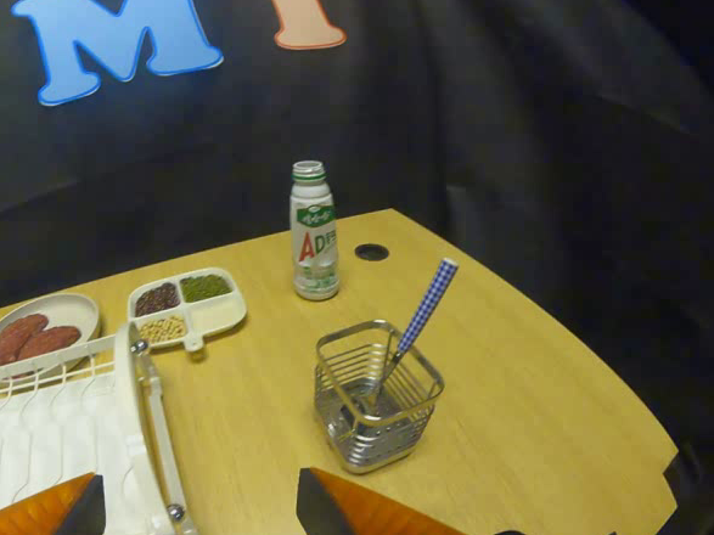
Query: how far away is the surface at (197, 409) from the camera in this shot
Report lengths in cm.
Result: 34.7
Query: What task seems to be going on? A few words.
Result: A robot tidying or handling tabletop items
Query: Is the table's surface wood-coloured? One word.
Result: Yes
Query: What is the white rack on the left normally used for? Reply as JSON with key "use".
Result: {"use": "holding or drying dishes"}
Query: Check if the surface at (129, 349) is closer to camera than the surface at (453, 313).
Result: Yes.
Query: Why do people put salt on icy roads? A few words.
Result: To melt the ice
Query: Distance from camera to the surface at (287, 190) minus distance to the surface at (447, 319): what is it (cm)?
Result: 35.4
